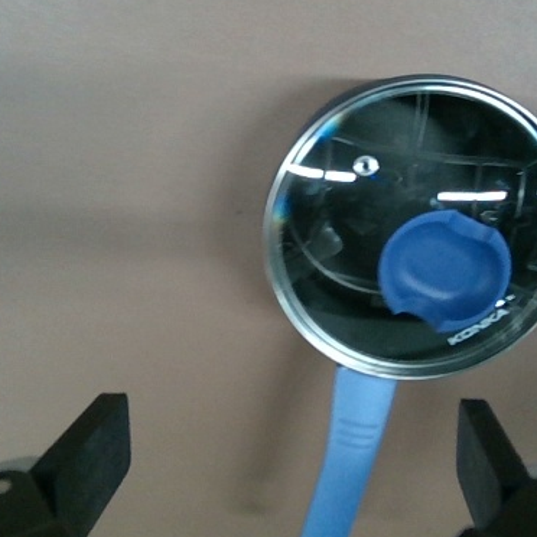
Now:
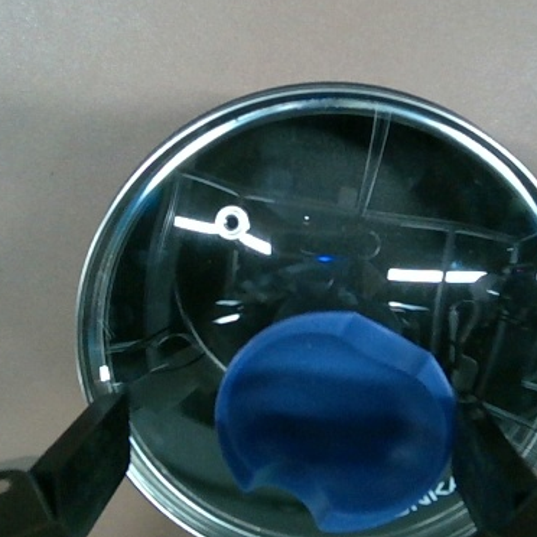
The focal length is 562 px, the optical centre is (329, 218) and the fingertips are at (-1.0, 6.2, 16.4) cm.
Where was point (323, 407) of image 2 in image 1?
[438, 264]
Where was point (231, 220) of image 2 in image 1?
[364, 164]
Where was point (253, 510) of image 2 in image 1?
[374, 346]
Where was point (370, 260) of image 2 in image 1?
[424, 188]
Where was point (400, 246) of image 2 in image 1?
[444, 176]
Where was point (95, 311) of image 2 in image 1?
[281, 226]
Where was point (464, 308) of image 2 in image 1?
[489, 216]
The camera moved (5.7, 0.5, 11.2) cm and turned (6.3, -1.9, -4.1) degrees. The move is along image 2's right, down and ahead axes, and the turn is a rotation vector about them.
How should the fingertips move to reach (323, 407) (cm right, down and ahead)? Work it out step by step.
Match in image 1: (438, 264)
Lens distortion: small
With the camera's turn undone = (438, 264) rotated by (-6.3, 1.9, 4.1) degrees = (453, 336)
Parallax in x = 453 − 323 = 130 px
Pixels from centre = 453 − 329 = 124 px
Depth = (focal length × move right − pixels from centre × move ahead) / parallax = (562 × 5.7 − 124 × 11.2) / 130 = (3203.4 − 1388.8) / 130 = 1814.6 / 130 = 14.0 cm
Right of the camera = (x − centre x) × depth / focal length = (323 − 329) × 14.0 / 562 = -0.1 cm
Down from the camera = (y − centre y) × depth / focal length = (407 − 218) × 14.0 / 562 = 4.7 cm
From the fingertips = (right, down, depth) − fingertips = (-0.1, 4.7, 14.0) − (-1.0, 6.2, 16.4) = (0.9, -1.5, -2.4) cm
Between the fingers? maybe
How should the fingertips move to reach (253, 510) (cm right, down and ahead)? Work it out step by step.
Match in image 1: (374, 346)
Lens distortion: small
With the camera's turn undone = (374, 346) rotated by (-6.3, 1.9, 4.1) degrees = (383, 417)
Parallax in x = 383 − 253 = 130 px
Pixels from centre = 383 − 329 = 54 px
Depth = (focal length × move right − pixels from centre × move ahead) / parallax = (562 × 5.7 − 54 × 11.2) / 130 = (3203.4 − 604.8) / 130 = 2598.6 / 130 = 20.0 cm
Right of the camera = (x − centre x) × depth / focal length = (253 − 329) × 20.0 / 562 = -2.7 cm
Down from the camera = (y − centre y) × depth / focal length = (510 − 218) × 20.0 / 562 = 10.4 cm
From the fingertips = (right, down, depth) − fingertips = (-2.7, 10.4, 20.0) − (-1.0, 6.2, 16.4) = (-1.7, 4.2, 3.6) cm
Between the fingers? no
